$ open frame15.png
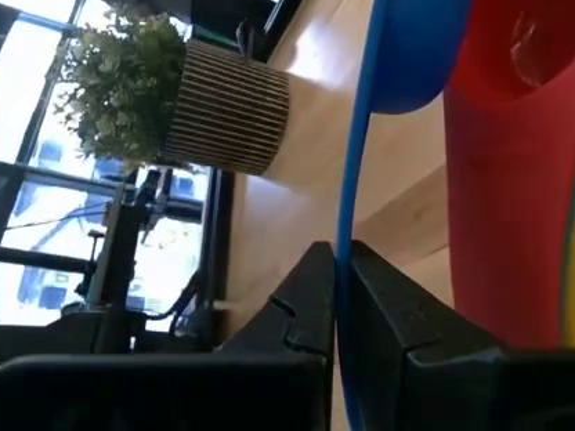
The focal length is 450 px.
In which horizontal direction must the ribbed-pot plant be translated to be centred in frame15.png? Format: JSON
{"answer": "right"}
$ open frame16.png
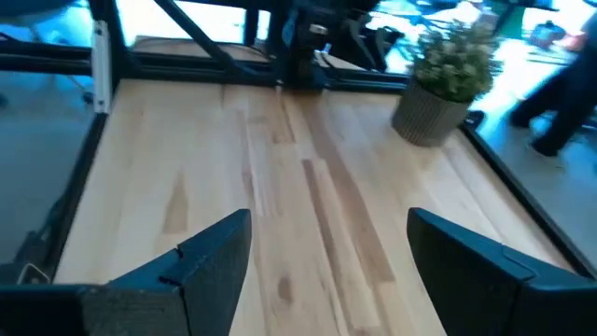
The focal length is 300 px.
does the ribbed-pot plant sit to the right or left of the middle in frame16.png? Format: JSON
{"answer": "right"}
